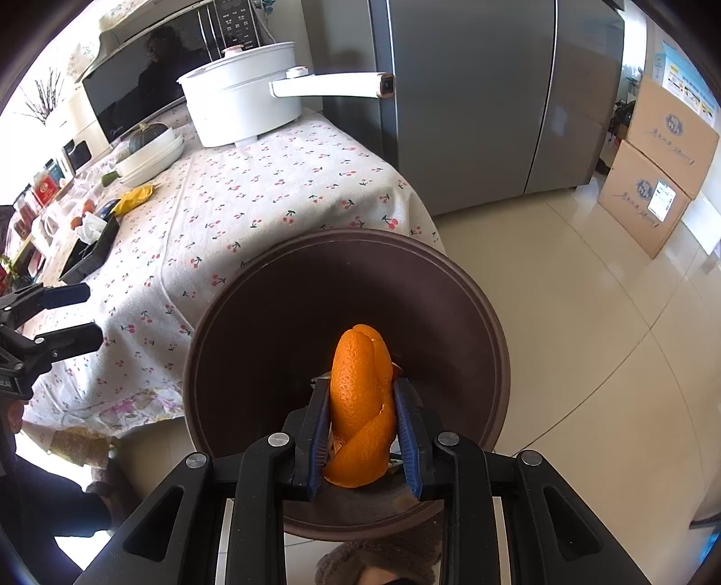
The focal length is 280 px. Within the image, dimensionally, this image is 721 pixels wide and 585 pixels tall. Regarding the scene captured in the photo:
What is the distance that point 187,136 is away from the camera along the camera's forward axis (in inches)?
19.45

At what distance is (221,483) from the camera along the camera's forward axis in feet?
0.201

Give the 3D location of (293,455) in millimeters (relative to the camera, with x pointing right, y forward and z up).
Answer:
(-21, 74, -42)

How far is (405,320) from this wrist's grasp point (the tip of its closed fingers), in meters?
0.200

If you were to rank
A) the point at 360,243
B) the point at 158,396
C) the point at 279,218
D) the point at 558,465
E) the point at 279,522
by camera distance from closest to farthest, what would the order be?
the point at 279,522 → the point at 279,218 → the point at 360,243 → the point at 158,396 → the point at 558,465

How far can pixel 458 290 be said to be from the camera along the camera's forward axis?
222 millimetres

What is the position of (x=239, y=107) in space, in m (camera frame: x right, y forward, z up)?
(-0.205, 0.330, 0.349)

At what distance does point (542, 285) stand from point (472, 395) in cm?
47.3

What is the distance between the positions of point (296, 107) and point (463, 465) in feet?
1.878

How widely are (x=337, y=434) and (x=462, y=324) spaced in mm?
170

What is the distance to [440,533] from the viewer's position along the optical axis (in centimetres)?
29.0

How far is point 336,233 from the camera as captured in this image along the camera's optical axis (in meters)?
0.256

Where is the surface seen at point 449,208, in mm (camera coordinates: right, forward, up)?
(207, 599, 258)

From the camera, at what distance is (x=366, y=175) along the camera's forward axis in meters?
0.268

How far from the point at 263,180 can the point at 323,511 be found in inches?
13.35

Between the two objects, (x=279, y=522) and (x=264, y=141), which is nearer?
(x=279, y=522)

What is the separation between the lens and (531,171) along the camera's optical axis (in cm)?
57.8

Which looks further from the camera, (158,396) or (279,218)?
(158,396)

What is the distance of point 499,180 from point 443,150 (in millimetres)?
212

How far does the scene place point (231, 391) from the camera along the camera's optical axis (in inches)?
9.72

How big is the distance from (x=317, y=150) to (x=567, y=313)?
59.0 centimetres

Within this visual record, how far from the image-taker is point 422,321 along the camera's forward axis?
29.6cm

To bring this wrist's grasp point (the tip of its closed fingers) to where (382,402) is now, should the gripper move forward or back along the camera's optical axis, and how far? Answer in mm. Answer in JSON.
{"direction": "back", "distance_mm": 25}

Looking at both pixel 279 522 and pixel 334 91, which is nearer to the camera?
pixel 279 522

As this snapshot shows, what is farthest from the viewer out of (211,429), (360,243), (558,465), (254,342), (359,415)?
(558,465)

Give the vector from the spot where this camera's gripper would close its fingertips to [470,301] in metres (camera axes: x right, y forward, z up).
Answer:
(0.087, 0.084, 0.049)

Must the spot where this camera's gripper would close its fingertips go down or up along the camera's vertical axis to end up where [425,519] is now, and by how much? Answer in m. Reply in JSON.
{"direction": "down", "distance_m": 0.084}
